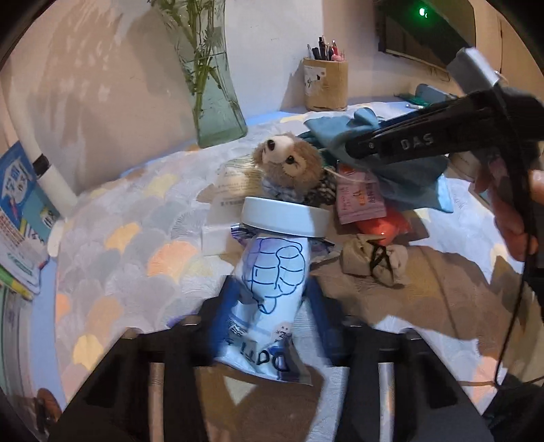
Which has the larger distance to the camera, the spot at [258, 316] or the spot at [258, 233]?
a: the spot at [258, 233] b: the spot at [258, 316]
a
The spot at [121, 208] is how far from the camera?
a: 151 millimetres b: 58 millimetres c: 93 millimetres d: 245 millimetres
d
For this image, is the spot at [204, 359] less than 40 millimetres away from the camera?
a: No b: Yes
a
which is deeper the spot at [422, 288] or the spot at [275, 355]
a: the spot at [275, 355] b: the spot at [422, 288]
b
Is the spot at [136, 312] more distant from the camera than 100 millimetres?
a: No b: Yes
b
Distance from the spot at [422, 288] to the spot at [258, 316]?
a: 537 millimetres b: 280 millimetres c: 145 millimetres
c
